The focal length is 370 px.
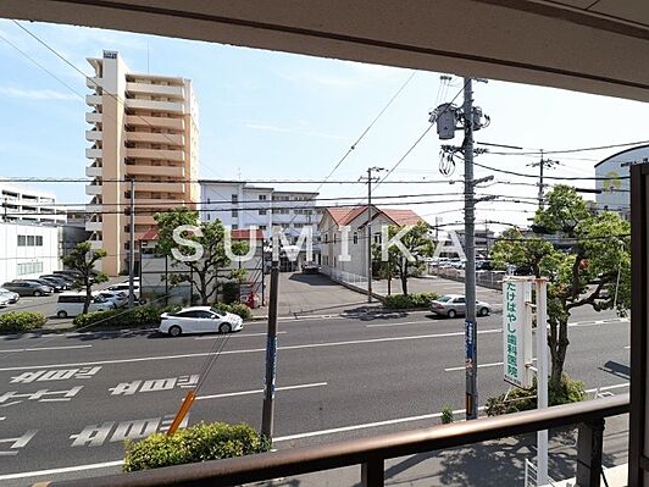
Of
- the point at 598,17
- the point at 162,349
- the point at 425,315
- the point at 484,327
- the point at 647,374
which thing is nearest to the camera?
the point at 598,17

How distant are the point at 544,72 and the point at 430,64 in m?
0.44

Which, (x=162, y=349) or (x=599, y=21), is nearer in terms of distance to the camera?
(x=599, y=21)

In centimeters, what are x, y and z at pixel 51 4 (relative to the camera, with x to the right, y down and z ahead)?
(-67, -59, 92)

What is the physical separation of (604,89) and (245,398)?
7700 mm

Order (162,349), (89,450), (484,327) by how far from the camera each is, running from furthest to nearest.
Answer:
(484,327) → (162,349) → (89,450)

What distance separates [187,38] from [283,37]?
0.28 m

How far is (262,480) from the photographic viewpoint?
90 centimetres

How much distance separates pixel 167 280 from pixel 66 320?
4.16 metres

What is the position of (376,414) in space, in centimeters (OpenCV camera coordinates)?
(93, 307, 671)

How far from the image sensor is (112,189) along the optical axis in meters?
29.7

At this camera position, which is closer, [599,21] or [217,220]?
[599,21]

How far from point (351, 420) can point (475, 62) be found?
6371mm

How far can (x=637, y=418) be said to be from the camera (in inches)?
52.2

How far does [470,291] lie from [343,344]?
549 centimetres

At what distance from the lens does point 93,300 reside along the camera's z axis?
1681cm

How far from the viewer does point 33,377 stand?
8.91 m

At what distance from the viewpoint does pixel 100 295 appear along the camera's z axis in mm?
17531

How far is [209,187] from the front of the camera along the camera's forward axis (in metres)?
40.1

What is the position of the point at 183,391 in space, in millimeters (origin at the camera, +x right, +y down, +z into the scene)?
(-3007, 3154, 7987)

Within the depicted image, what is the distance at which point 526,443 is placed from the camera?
5604mm

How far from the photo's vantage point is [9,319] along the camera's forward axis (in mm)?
13609

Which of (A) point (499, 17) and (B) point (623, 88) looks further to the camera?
(B) point (623, 88)
